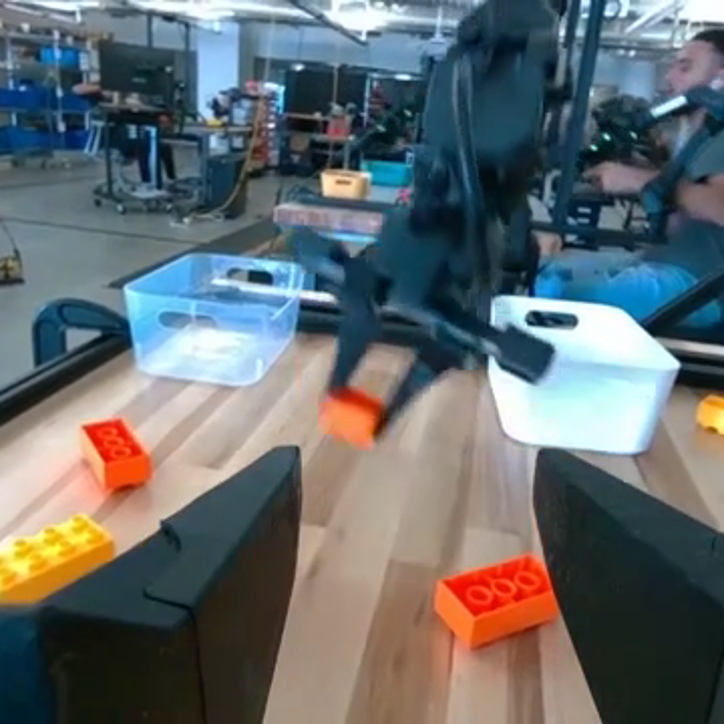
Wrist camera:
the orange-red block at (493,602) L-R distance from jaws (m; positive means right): 0.054
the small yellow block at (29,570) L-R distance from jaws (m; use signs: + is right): -0.186
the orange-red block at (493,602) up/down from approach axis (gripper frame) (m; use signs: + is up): -0.179
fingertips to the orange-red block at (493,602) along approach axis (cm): 18.5
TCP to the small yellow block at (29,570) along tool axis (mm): 179
